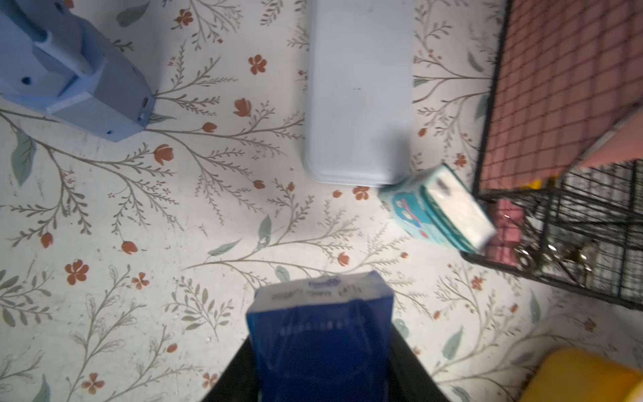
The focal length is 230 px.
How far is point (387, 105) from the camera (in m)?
0.186
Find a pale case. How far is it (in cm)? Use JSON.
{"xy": [359, 93], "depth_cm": 18.3}
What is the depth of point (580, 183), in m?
0.240
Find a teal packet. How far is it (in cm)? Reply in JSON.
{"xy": [434, 209], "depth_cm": 14.2}
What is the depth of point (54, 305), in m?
0.169
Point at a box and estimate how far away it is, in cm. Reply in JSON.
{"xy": [584, 376], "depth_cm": 19.0}
